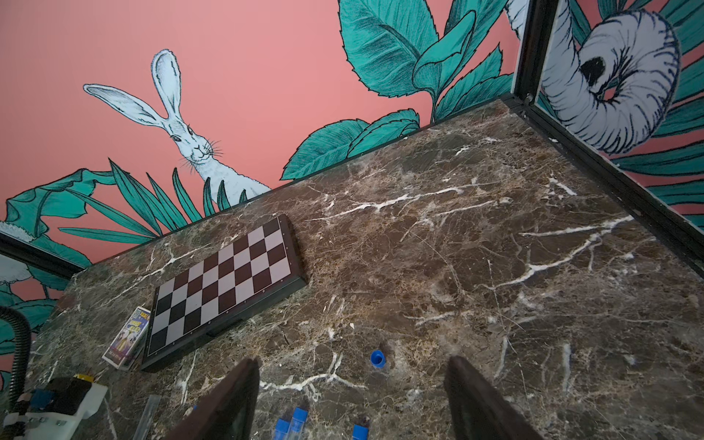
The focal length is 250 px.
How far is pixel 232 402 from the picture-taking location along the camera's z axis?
0.074m

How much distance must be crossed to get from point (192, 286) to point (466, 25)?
63.0 centimetres

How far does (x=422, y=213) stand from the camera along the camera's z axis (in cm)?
39.6

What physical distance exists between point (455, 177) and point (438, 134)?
116 millimetres

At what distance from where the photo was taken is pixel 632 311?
246mm

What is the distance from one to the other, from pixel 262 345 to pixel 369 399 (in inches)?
6.73

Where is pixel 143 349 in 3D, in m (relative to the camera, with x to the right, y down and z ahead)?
(-0.362, 0.203, 0.433)

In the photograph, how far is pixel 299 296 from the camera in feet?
1.264

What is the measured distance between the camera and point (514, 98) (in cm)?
47.1

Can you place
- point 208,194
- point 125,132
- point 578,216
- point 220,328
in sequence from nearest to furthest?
point 578,216, point 220,328, point 125,132, point 208,194

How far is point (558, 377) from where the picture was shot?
23.7cm

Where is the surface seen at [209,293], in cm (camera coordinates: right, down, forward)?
(-23.1, 10.5, 41.0)

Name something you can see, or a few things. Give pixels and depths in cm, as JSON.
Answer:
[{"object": "loose stopper", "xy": [376, 358], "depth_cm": 29.1}]

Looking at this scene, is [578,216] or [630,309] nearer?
[630,309]

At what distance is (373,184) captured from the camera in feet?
1.537

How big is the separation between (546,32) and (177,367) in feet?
2.582

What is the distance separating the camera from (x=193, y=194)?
1.902ft

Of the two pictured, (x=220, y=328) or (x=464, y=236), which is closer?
(x=464, y=236)
